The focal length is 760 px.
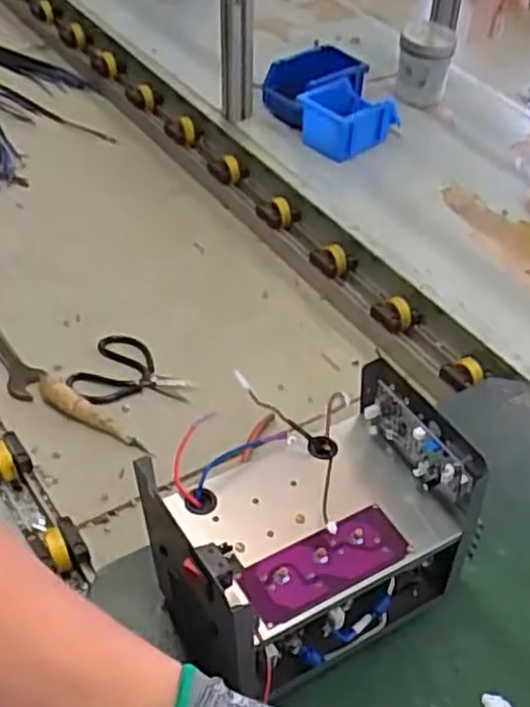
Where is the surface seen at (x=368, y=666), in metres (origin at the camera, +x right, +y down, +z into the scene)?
(0.091, 0.274, 0.621)

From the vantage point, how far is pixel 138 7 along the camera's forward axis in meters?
1.854

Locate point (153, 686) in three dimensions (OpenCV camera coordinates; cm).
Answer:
(-5.6, 16.6, 35.6)

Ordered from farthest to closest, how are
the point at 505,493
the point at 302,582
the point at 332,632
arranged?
the point at 505,493
the point at 332,632
the point at 302,582

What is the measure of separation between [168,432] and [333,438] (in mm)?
336

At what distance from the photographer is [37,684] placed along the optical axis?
340 millimetres

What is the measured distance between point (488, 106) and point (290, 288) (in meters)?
0.594

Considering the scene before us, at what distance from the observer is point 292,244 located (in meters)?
1.253

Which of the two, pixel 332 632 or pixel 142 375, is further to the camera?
pixel 142 375

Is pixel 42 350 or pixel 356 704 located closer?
pixel 356 704

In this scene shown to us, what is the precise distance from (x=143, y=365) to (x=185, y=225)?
0.357 metres

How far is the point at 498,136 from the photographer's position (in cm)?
144.5

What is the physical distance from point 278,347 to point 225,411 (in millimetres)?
154

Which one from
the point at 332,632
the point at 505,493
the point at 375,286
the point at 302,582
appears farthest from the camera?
the point at 375,286

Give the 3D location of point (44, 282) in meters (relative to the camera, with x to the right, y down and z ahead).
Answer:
(-0.324, -0.091, 1.194)

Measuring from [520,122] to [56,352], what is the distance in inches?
36.25

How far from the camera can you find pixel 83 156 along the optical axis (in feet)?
4.894

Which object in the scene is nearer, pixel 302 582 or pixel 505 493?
pixel 302 582

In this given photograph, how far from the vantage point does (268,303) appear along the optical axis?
47.02 inches

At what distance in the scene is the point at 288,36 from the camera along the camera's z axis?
1.785 meters

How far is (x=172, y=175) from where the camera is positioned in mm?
1442

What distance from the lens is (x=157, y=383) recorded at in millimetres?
1018

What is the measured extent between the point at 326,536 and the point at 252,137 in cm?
95.6
